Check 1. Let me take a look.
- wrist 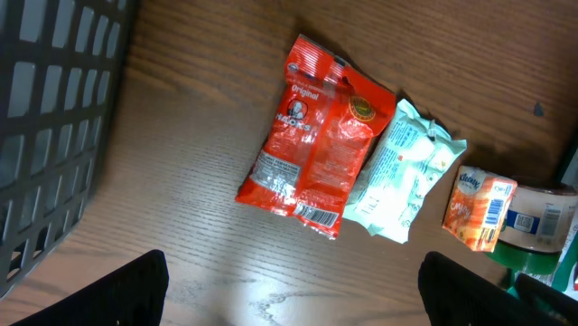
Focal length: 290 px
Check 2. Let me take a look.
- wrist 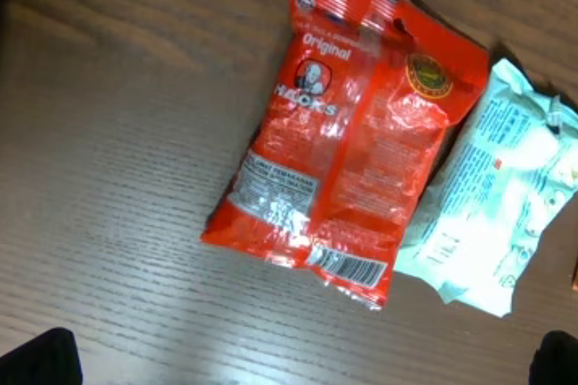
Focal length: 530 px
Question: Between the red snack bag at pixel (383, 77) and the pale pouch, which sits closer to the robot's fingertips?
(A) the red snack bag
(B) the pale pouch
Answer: (A) the red snack bag

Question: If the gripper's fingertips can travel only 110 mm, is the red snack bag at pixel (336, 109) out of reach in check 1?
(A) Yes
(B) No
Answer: (A) Yes

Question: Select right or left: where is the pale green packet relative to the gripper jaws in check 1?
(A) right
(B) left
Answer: (A) right

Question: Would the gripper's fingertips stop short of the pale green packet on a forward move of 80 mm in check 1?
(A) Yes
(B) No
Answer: (A) Yes

